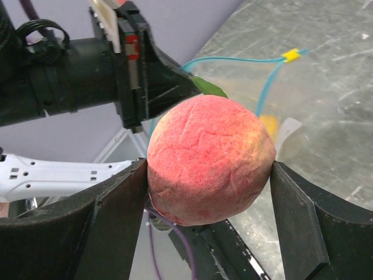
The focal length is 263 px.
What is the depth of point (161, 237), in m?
0.56
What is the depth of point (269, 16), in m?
0.62
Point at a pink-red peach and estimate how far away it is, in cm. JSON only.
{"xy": [209, 160], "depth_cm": 12.3}
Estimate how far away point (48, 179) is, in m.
0.39
